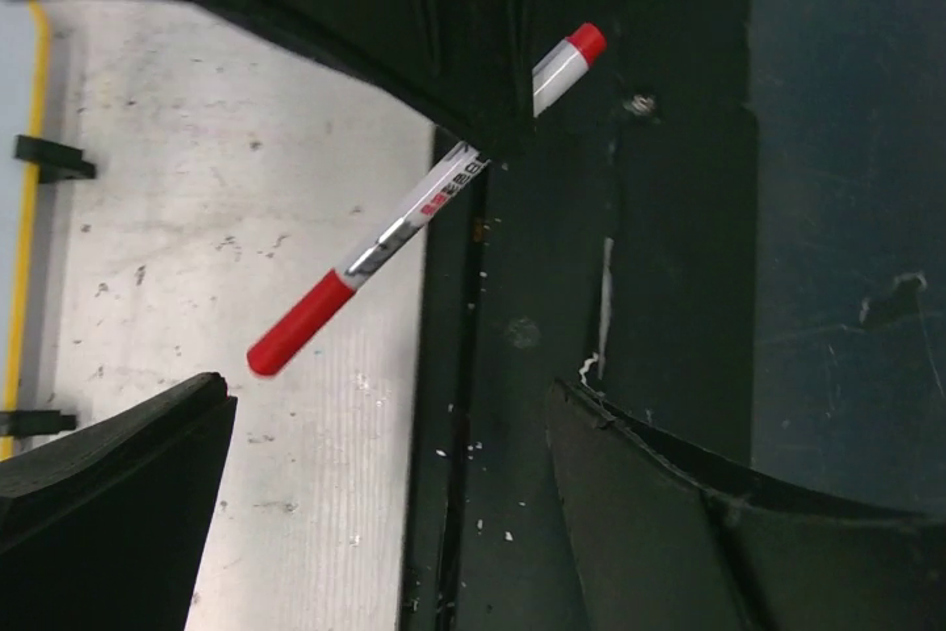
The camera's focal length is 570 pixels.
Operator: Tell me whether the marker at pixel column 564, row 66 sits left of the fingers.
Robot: No.
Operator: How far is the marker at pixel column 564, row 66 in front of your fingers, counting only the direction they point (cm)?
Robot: 7 cm.
